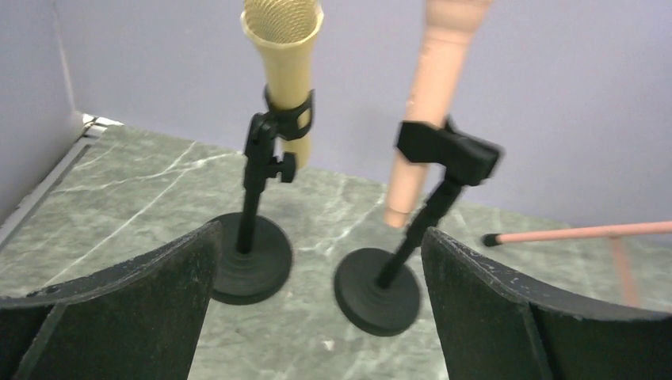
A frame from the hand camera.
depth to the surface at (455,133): 28 centimetres
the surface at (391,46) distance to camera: 42 centimetres
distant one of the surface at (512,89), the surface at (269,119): the surface at (512,89)
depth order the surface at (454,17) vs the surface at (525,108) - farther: the surface at (525,108)
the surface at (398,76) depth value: 45 centimetres
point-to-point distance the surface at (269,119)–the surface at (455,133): 15 centimetres
